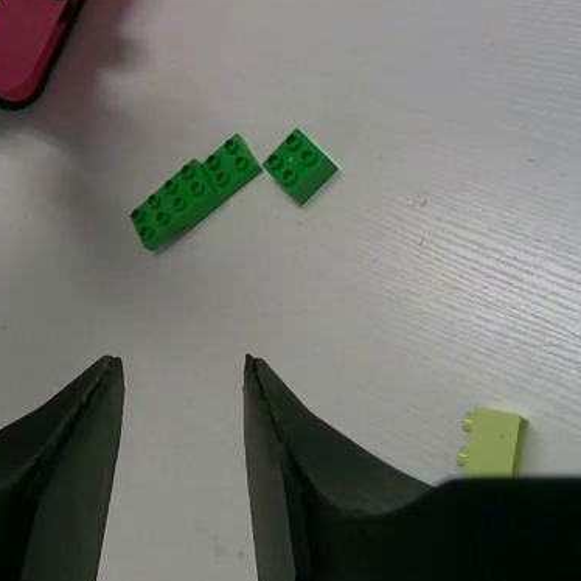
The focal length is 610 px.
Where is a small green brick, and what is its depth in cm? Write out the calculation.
Position in the image: (299, 165)
Edge pixels: (279, 147), (319, 187)
Span in the image = √((319 - 279)² + (187 - 147)²) = 57 px
Physical span ≈ 3.5 cm
Distance = focal length · physical span / span in the image = 610 · 3.5 / 57 = 37.5 cm
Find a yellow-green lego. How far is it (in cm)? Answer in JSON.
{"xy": [493, 449], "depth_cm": 26.9}
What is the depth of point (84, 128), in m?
0.515
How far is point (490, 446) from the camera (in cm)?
27.0
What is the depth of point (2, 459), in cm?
8.4
